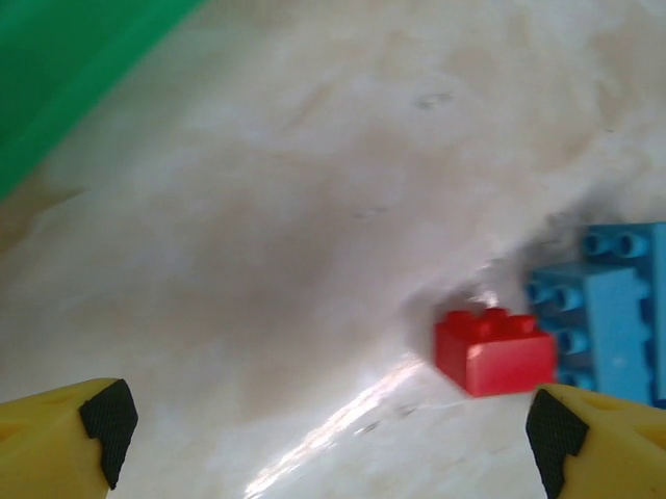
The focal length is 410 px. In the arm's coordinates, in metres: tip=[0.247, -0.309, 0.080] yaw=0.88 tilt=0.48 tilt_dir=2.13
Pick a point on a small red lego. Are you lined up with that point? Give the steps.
Small red lego: at (494, 350)
Where the gripper would land: (301, 340)
Error right in the image ≈ 0.061 m
Error up in the image ≈ 0.001 m
Image right, in the arm's axes = (cos(yaw), sin(yaw)) = (cos(0.88), sin(0.88)) = (0.637, 0.771)
Image up, in the arm's axes = (-sin(yaw), cos(yaw)) = (-0.771, 0.637)
Move = error right × image right + error up × image up = 0.061 × (0.637, 0.771) + 0.001 × (-0.771, 0.637) = (0.038, 0.048) m
New position = tip + move = (0.247, -0.309) + (0.038, 0.048) = (0.285, -0.261) m
Distance to move = √(0.038² + 0.048²) = 0.061 m
Lined up (within 0.02 m)? 0.061 ≥ 0.02, so no
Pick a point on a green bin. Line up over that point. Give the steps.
Green bin: at (62, 62)
Where the gripper would land: (301, 340)
Error right in the image ≈ -0.069 m
Error up in the image ≈ 0.085 m
Image right, in the arm's axes = (cos(yaw), sin(yaw)) = (cos(0.88), sin(0.88)) = (0.637, 0.771)
Image up, in the arm's axes = (-sin(yaw), cos(yaw)) = (-0.771, 0.637)
Move = error right × image right + error up × image up = -0.069 × (0.637, 0.771) + 0.085 × (-0.771, 0.637) = (-0.109, 0.001) m
New position = tip + move = (0.247, -0.309) + (-0.109, 0.001) = (0.138, -0.308) m
Distance to move = √((-0.109)² + 0.001²) = 0.109 m
Lined up to begin with (within 0.02 m)? 0.109 ≥ 0.02, so no
